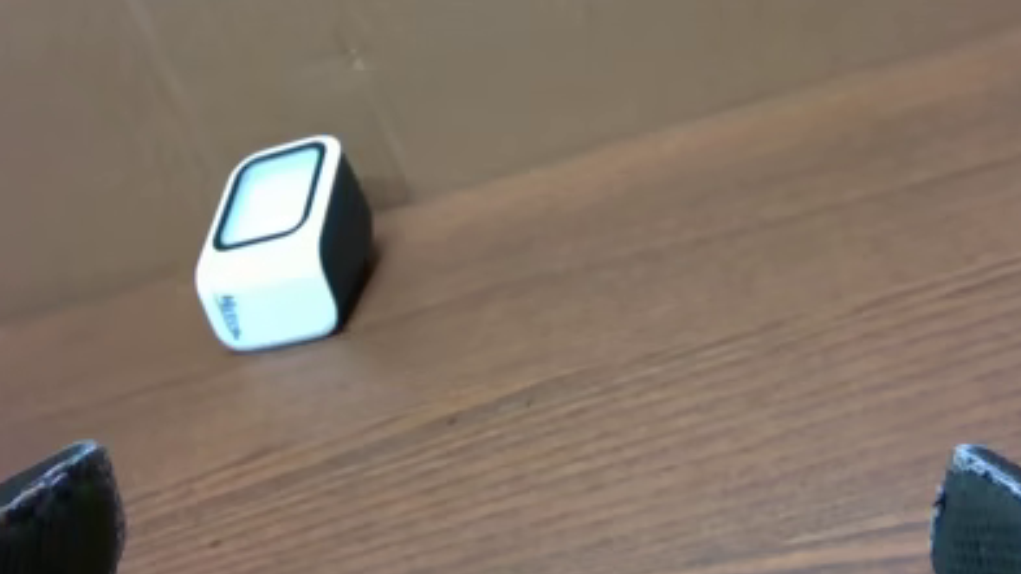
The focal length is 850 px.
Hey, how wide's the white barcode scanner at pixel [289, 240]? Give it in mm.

About 115 mm

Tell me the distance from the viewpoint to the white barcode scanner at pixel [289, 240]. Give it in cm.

About 51.4 cm

